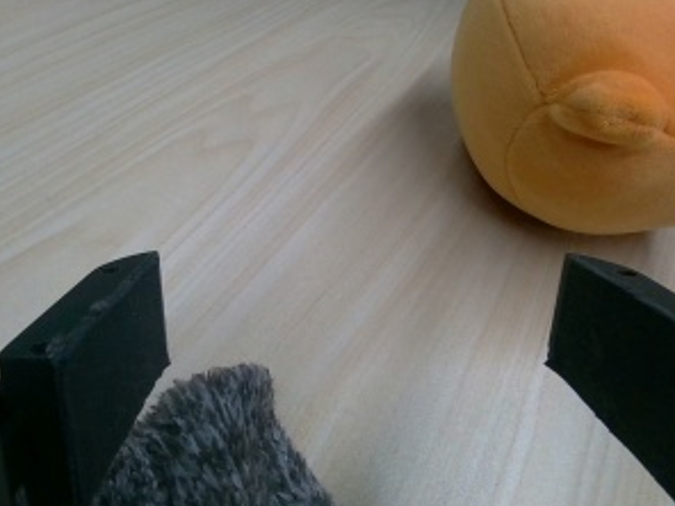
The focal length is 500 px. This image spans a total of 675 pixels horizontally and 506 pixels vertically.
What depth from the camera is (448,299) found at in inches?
7.66

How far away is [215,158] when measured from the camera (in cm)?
22.1

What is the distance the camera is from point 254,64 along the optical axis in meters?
0.27

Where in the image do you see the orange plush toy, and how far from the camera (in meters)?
[630,99], 0.150 meters

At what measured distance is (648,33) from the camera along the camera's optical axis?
15.1cm

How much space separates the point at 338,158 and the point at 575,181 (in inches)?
4.08

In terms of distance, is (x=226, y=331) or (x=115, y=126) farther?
(x=115, y=126)

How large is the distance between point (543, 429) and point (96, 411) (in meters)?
0.15

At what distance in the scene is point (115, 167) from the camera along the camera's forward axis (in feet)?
0.68

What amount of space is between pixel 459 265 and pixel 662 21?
0.343 ft

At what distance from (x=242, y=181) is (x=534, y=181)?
0.12 meters

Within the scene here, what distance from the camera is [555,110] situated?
0.533 ft

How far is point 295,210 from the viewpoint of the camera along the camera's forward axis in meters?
0.21

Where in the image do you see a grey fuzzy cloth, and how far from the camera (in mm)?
[213, 452], 116 mm

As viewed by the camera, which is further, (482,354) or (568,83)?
(482,354)

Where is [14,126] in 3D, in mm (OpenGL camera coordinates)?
(-144, 56, -212)

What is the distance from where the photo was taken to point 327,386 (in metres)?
0.16

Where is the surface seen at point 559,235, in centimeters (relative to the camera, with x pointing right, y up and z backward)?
(10.0, 0.8, -22.8)

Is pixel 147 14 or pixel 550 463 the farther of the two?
pixel 147 14
